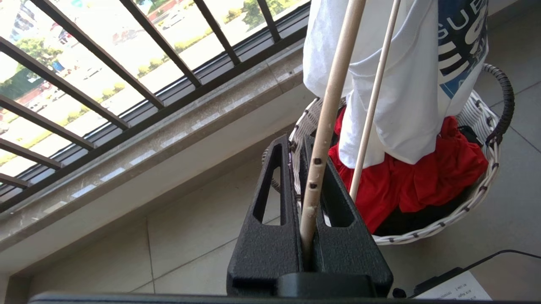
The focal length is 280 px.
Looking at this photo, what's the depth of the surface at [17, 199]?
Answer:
About 89.4 centimetres
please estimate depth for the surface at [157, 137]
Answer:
About 83.8 centimetres
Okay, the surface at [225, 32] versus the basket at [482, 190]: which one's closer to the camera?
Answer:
The basket at [482, 190]
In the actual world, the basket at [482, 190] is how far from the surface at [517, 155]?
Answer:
About 46.1 centimetres
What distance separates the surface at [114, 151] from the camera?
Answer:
About 86.1 centimetres
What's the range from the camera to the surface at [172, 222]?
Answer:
About 102.6 centimetres
